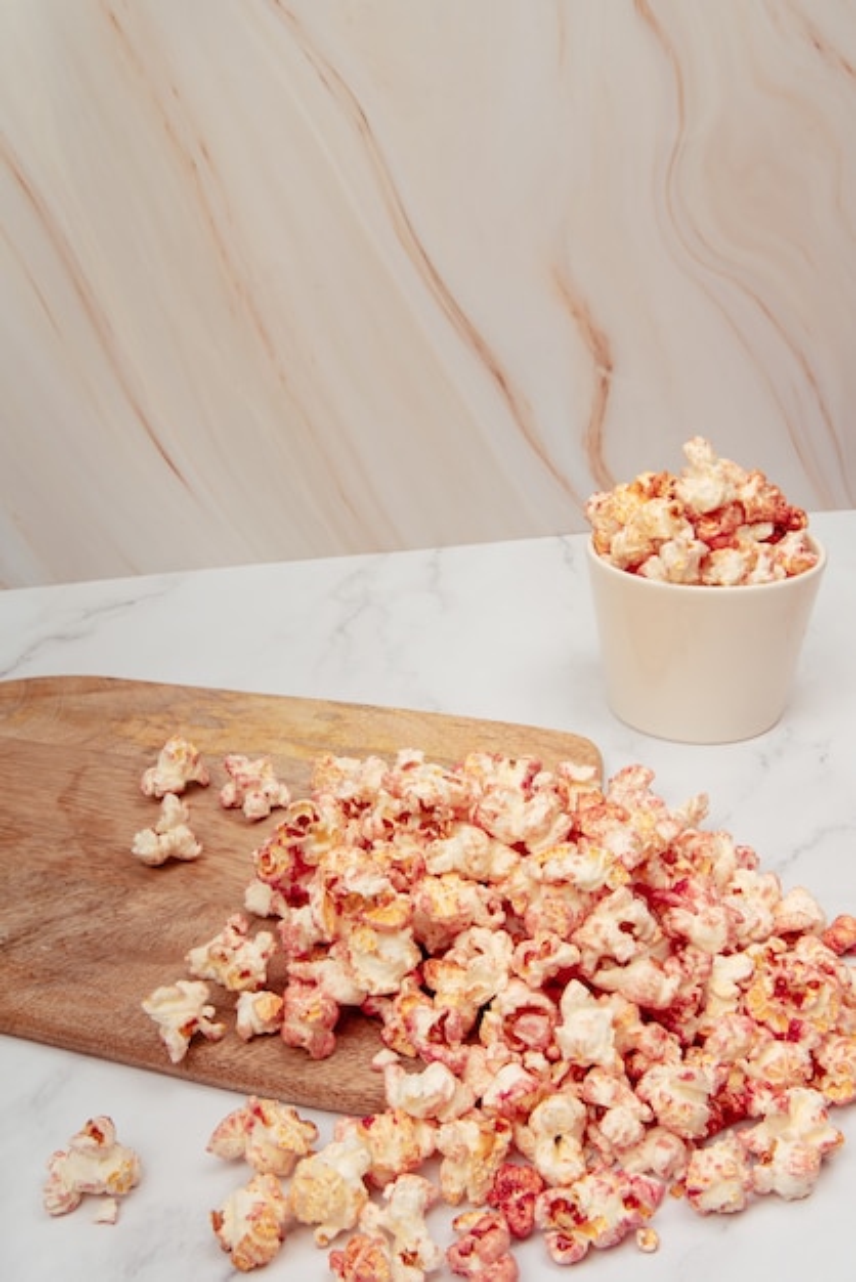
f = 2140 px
Could you estimate how far the white ceramic cup at pixel (701, 652) is from the camera? -> 0.810 m
Estimate depth: the scattered popcorn kernel at pixel (594, 1211). -> 0.624 m
Range to the popcorn in cup at pixel (701, 596)? -> 0.792 m
What distance is the point at (713, 166) from the camera at? -> 0.943 m
Work out how far the point at (15, 271) is from the camera's viewpoint. -> 0.948 m
How far is the point at (551, 705) from me, looking through this camera? -> 0.878 m
I need the actual distance from the scattered popcorn kernel at pixel (594, 1211) to the white ceramic cup at pixel (701, 652), not the on-screen one. -> 0.252 m
Judging from the image, how far is the point at (713, 166) from the popcorn in cup at pixel (701, 596)? -> 0.246 m
